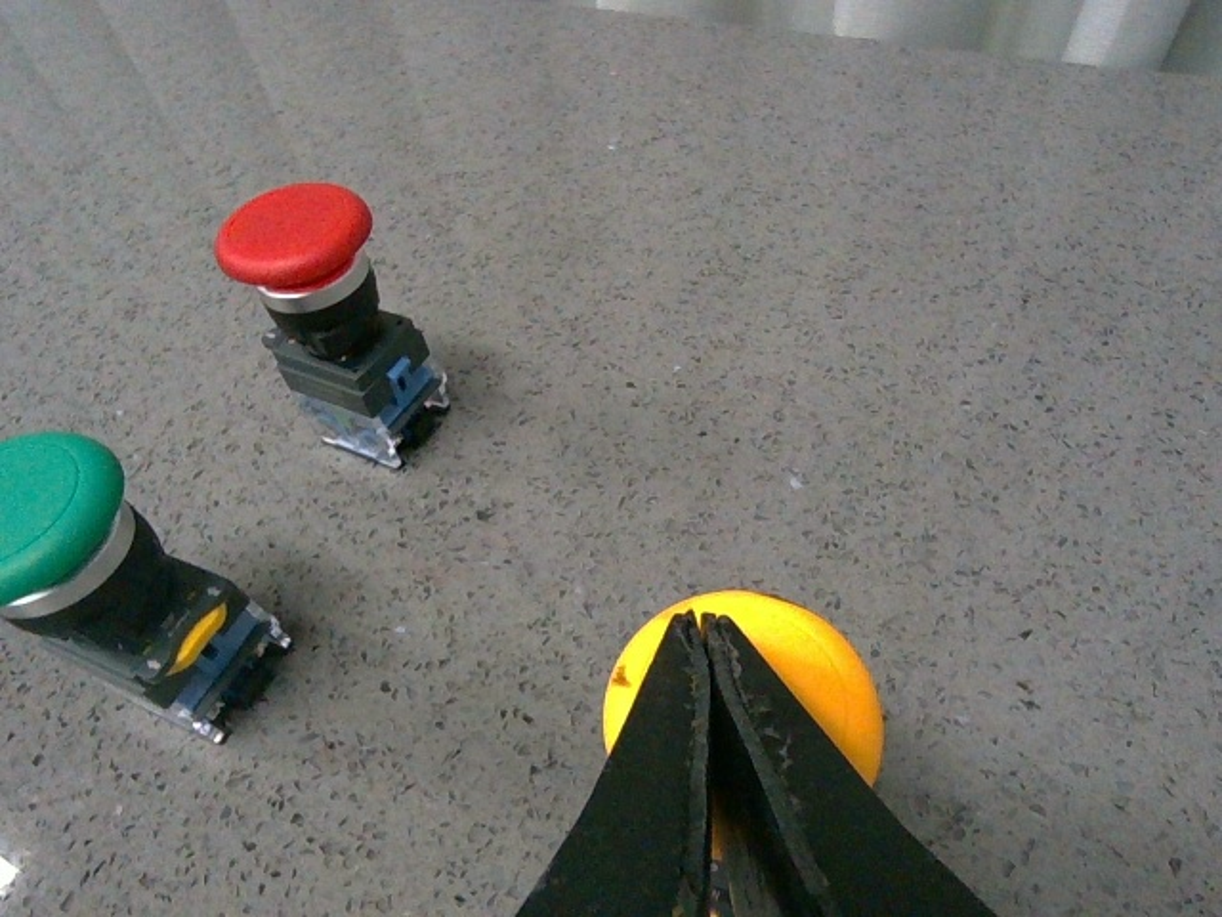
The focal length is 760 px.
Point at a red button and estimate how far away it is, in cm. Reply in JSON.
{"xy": [291, 239], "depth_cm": 19.0}
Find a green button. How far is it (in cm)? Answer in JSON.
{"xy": [62, 478], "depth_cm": 14.3}
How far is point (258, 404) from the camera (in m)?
0.26
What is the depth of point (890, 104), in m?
0.35
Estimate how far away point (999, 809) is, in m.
0.16
